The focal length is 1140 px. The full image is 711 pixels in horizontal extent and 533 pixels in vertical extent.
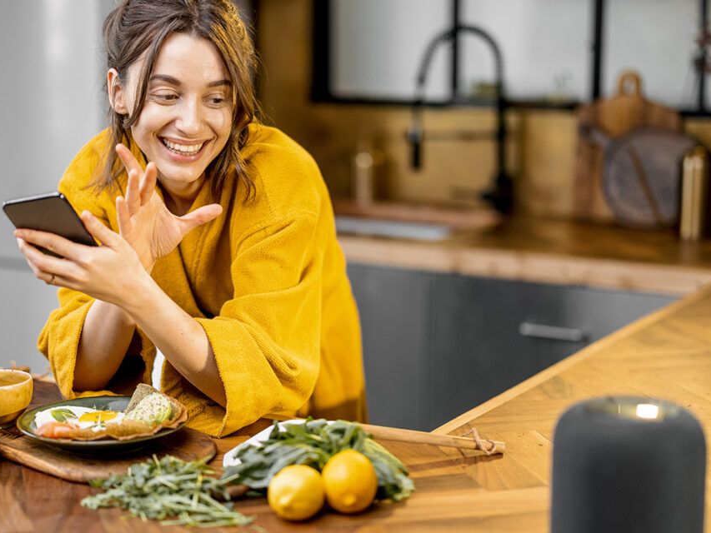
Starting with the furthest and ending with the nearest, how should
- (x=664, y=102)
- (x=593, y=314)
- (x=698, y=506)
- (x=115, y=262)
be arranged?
(x=664, y=102)
(x=593, y=314)
(x=115, y=262)
(x=698, y=506)

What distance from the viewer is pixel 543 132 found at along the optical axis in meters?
3.79

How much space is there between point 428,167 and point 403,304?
0.87 m

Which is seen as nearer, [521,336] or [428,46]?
[521,336]

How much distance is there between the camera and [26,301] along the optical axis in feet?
12.1

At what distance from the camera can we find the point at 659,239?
11.2ft

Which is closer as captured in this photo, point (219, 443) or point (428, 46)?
point (219, 443)

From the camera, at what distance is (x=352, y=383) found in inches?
89.5

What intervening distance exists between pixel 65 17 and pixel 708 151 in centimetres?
196

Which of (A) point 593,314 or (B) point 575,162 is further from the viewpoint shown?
(B) point 575,162

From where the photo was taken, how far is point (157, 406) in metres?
1.52

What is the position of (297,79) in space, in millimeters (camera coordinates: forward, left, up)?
(4116, 211, 676)

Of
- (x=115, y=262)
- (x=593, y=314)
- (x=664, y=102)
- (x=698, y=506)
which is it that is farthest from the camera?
(x=664, y=102)

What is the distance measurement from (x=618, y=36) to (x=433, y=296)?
1.10 meters

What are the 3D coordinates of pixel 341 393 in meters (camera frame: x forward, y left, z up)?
(2.25, 0.03, -0.25)

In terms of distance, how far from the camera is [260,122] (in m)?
2.04

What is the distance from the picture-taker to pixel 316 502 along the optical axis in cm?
129

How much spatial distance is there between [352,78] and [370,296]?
1100 mm

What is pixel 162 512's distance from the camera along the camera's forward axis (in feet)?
4.25

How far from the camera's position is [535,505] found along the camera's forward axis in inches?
54.2

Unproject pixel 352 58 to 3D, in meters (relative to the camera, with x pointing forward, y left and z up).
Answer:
(4.07, 0.01, 0.74)

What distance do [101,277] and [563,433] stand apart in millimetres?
626

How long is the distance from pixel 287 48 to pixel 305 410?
2.24 meters
